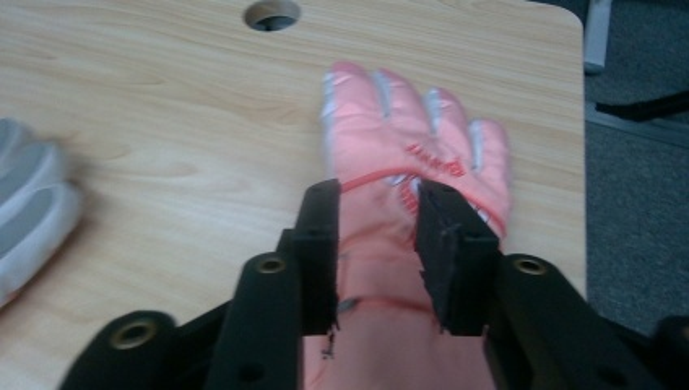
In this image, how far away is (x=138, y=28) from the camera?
295 mm

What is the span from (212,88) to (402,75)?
0.139 metres

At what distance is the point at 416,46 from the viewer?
0.909ft

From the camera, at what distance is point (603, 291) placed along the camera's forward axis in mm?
759

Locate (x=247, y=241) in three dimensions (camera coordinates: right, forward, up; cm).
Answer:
(-5.2, 19.1, -2.5)

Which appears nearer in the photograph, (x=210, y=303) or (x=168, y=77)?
(x=210, y=303)

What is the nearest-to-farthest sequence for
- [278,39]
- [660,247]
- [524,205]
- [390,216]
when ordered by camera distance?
[390,216], [524,205], [278,39], [660,247]

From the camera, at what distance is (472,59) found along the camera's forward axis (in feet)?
0.878

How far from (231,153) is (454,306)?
182mm

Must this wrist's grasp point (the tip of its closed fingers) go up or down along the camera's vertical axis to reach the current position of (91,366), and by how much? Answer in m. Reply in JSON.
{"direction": "down", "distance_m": 0.018}

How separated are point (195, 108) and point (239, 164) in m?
0.063

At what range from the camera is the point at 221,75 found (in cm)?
26.2

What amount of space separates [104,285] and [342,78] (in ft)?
0.539

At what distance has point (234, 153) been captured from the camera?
0.223 m

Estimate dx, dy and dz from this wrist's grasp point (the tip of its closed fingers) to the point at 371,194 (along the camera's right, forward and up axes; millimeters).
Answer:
(2, 32, 7)

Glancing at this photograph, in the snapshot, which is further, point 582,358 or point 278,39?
point 278,39

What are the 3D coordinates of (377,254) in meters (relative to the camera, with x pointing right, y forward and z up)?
(0.012, 0.126, -0.021)

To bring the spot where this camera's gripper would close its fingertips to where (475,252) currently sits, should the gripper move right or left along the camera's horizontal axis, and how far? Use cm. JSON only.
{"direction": "right", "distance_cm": 1.8}

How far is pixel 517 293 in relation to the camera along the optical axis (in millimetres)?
62

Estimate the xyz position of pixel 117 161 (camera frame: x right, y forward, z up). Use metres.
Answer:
(-0.143, 0.221, 0.021)

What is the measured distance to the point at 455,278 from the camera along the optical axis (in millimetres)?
75

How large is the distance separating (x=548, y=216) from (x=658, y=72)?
4.289 feet

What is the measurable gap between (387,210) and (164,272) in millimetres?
123

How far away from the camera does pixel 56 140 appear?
232 millimetres

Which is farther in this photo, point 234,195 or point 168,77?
point 168,77

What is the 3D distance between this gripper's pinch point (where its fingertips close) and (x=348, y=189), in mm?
36

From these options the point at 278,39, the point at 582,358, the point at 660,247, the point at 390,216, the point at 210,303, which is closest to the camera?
the point at 582,358
